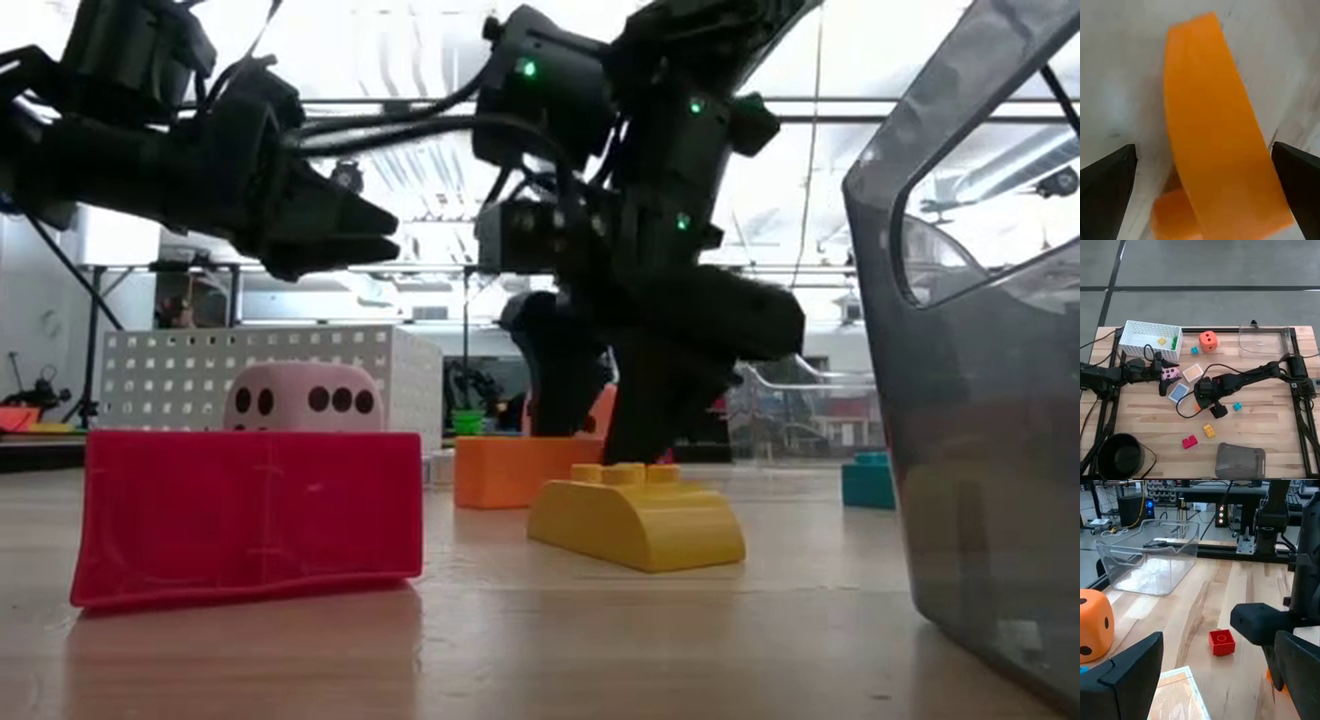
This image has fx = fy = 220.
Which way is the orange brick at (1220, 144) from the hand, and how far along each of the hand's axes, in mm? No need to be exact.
2 mm right / 16 mm up / 19 mm back.
